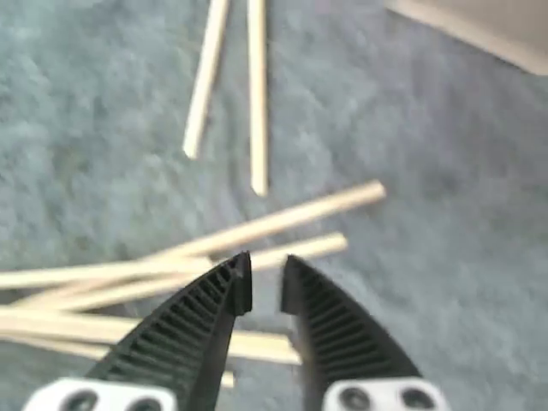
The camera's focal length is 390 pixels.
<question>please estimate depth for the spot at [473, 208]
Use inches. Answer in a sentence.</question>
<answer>In this image, the depth of the spot at [473, 208] is roughly 6.7 in.</answer>
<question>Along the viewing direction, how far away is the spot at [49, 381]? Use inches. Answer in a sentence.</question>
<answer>In this image, the depth of the spot at [49, 381] is roughly 7.8 in.</answer>
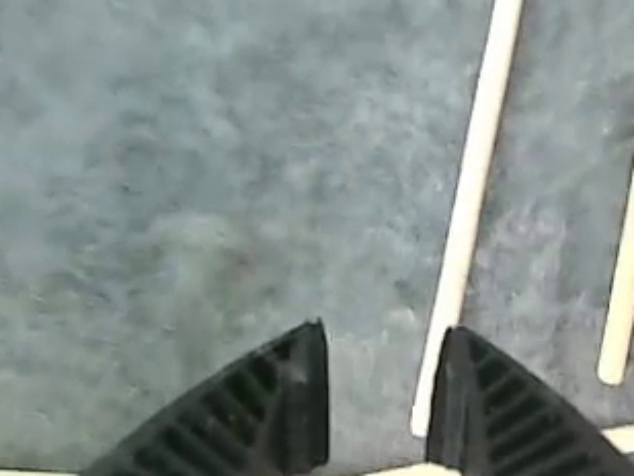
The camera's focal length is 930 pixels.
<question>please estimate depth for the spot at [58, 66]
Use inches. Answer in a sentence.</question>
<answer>In this image, the depth of the spot at [58, 66] is roughly 8.5 in.</answer>
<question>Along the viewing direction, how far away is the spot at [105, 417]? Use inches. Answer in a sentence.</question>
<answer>In this image, the depth of the spot at [105, 417] is roughly 9.0 in.</answer>
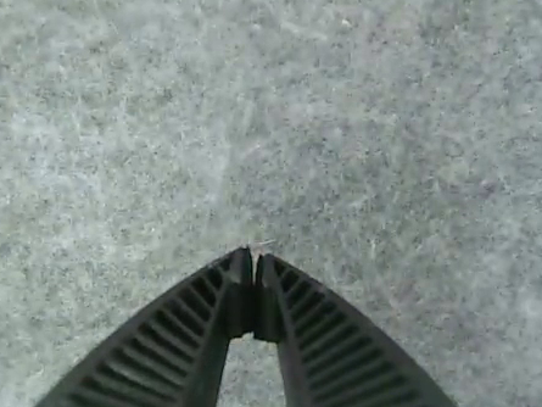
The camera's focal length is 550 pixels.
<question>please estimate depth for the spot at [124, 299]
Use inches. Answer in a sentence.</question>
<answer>In this image, the depth of the spot at [124, 299] is roughly 6.6 in.</answer>
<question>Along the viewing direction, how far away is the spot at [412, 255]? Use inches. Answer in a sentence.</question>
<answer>In this image, the depth of the spot at [412, 255] is roughly 6.5 in.</answer>
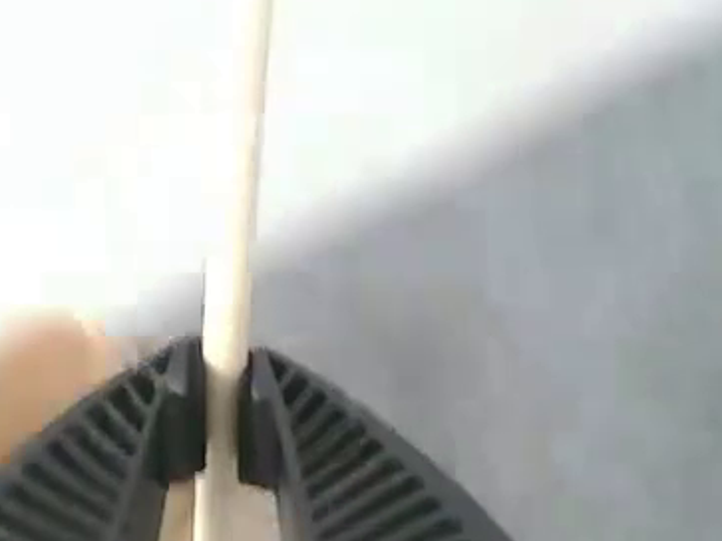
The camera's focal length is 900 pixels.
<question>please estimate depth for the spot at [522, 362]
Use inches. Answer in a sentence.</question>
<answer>In this image, the depth of the spot at [522, 362] is roughly 16.1 in.</answer>
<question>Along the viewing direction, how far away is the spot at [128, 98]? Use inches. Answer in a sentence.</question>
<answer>In this image, the depth of the spot at [128, 98] is roughly 16.2 in.</answer>
